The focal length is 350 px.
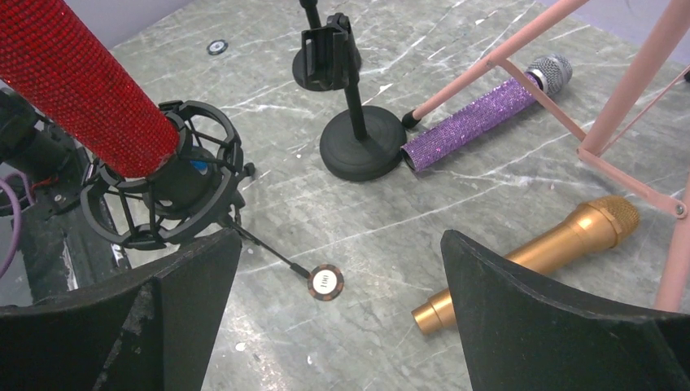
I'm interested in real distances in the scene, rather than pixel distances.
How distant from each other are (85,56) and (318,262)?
0.986 feet

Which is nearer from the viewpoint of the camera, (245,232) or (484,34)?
(245,232)

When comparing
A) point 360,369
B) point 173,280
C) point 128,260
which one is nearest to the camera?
point 173,280

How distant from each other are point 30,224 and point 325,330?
0.468m

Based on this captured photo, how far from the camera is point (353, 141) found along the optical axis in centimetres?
45.5

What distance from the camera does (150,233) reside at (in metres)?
0.192

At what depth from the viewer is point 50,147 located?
51.8cm

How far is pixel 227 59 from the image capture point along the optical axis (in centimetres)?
62.0

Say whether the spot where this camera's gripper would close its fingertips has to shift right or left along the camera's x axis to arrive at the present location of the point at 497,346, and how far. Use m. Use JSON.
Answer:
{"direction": "right", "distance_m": 0.044}

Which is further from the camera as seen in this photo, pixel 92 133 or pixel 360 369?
pixel 360 369

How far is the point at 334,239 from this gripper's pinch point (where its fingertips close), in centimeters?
26.6

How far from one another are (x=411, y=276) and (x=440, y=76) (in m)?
0.299

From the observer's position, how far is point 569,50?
492 millimetres

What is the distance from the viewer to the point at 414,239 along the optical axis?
39.5 cm

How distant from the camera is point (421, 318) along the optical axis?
0.330 meters

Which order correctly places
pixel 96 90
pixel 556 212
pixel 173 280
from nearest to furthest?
pixel 173 280, pixel 96 90, pixel 556 212

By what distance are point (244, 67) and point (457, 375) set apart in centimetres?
55.0

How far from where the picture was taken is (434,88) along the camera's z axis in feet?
1.644

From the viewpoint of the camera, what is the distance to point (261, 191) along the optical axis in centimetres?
46.4

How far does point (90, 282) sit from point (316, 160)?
1.059ft

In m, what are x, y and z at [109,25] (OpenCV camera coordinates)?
(-0.492, -0.342, 0.710)

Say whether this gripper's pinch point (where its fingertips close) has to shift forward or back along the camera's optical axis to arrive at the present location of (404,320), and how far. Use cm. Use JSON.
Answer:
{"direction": "forward", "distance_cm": 20.5}

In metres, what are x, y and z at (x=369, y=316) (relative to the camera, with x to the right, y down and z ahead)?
(0.018, 0.126, 0.363)

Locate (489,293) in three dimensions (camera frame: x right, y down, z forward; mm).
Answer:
(39, 28, 98)

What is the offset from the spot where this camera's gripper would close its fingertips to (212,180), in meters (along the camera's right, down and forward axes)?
(-0.079, -0.027, 0.066)

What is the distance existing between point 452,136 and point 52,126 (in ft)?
2.134

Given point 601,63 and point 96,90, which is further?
point 601,63
